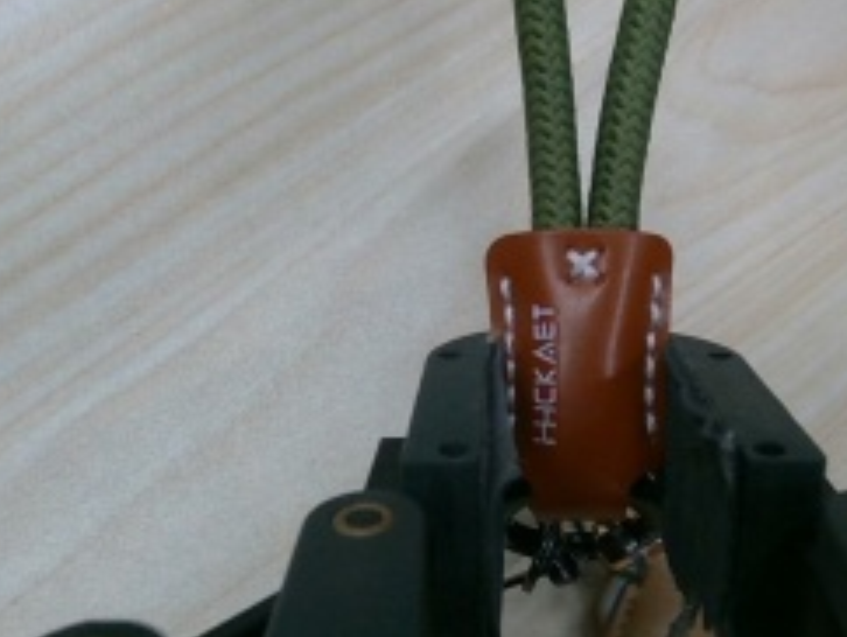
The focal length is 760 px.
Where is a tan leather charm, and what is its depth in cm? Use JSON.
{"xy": [575, 281], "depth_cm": 8.6}
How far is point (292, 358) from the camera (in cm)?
13.6
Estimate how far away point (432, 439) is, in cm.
7.6
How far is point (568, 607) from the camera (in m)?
0.132
